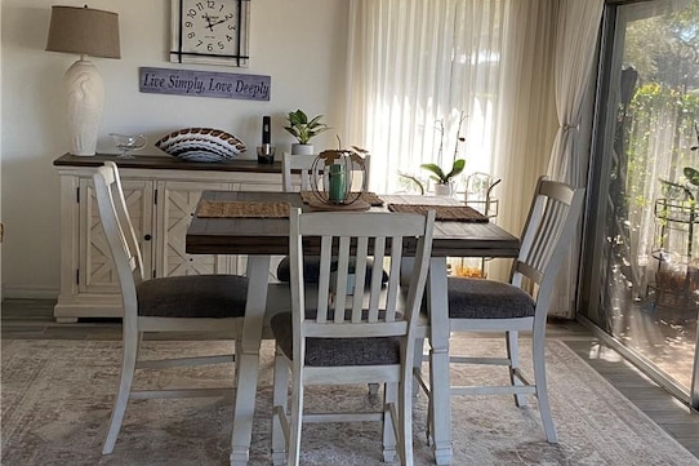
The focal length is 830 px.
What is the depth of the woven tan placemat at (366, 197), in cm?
368.0
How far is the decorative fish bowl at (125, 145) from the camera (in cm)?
482.4
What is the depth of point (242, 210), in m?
3.26
